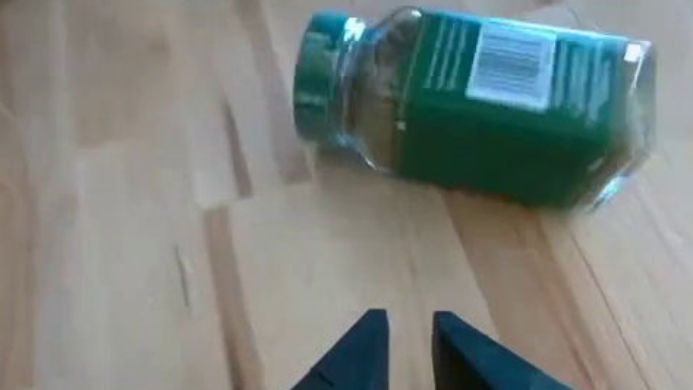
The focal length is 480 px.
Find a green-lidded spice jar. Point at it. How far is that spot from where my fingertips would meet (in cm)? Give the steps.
Where the fingertips would meet: pixel (413, 330), depth ~ 10.9 cm
Green-lidded spice jar: pixel (487, 106), depth ~ 13.9 cm
Forward = object depth - fingertip depth = 13.9 - 10.9 = 3.0 cm
Right of the fingertips ~ 2.5 cm
Down from the fingertips ~ -6.0 cm
Straight-line distance = sqrt(forward**2 + right**2 + down**2) = sqrt(3.0**2 + 2.5**2 + (-6.0)**2) = 7.2 cm
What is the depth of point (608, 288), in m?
0.161
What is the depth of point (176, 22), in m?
0.212
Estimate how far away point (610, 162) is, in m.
0.139
